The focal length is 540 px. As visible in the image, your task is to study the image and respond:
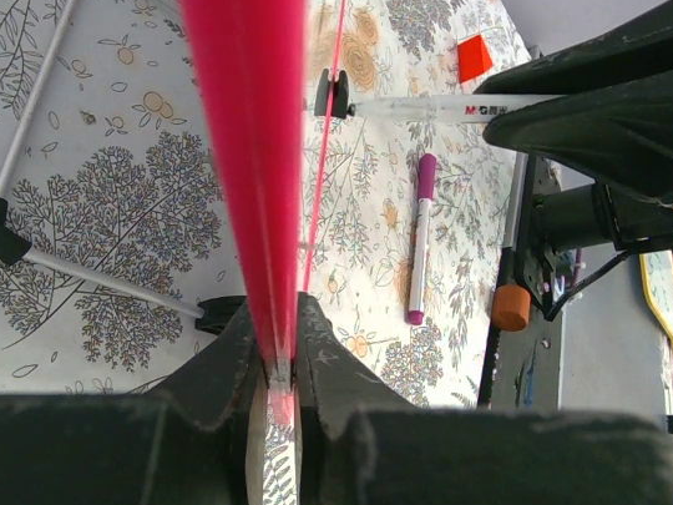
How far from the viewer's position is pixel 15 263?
186 mm

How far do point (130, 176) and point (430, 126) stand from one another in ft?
0.987

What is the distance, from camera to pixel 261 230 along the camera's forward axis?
66 mm

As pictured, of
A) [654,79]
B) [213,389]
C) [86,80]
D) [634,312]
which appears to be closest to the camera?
[213,389]

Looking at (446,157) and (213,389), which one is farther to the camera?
(446,157)

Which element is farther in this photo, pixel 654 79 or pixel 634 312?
pixel 634 312

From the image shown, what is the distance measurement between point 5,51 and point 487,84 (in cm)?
18.6

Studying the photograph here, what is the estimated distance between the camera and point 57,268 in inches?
7.75

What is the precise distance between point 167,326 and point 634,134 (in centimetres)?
19.4

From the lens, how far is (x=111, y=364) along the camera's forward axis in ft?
0.678

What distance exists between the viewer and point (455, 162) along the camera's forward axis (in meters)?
0.489

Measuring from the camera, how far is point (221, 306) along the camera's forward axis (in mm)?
250

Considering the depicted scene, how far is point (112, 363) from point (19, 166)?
85mm

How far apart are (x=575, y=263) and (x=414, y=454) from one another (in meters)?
0.672

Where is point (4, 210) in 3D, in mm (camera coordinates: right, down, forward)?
(-122, -15, 184)

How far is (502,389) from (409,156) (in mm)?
208

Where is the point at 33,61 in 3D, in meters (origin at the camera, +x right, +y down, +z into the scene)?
(-0.124, -0.078, 0.205)

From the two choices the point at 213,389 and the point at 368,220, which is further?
the point at 368,220

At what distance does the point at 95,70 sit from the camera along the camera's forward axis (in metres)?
0.226

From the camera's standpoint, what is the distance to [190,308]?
23.9 centimetres

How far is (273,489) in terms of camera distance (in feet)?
0.844

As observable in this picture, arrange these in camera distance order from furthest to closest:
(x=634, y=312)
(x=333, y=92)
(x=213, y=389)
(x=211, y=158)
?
(x=634, y=312)
(x=333, y=92)
(x=211, y=158)
(x=213, y=389)

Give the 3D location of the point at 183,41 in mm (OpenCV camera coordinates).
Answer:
(-80, -110, 269)
